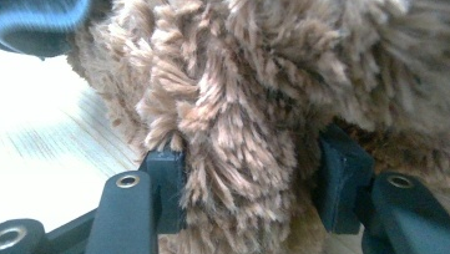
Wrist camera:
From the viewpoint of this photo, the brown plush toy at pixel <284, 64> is seven centimetres away.
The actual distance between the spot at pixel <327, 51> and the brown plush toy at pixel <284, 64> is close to one centimetre.
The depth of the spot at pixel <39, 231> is six centimetres.
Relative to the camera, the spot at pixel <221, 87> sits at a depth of seven centimetres.
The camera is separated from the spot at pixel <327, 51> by six centimetres.
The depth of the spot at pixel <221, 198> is seven centimetres.
